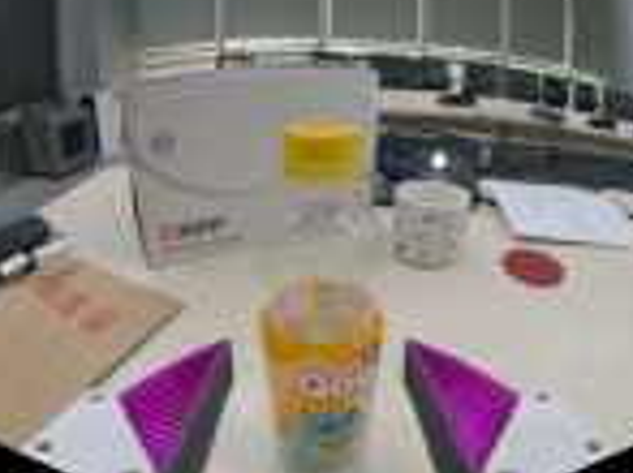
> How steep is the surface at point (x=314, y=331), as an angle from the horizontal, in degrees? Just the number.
89
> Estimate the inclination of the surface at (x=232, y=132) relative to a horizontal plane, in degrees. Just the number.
89
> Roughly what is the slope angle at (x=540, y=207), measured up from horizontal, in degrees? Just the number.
3
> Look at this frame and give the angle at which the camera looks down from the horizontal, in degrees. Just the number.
28
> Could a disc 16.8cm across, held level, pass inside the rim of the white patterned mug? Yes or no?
no
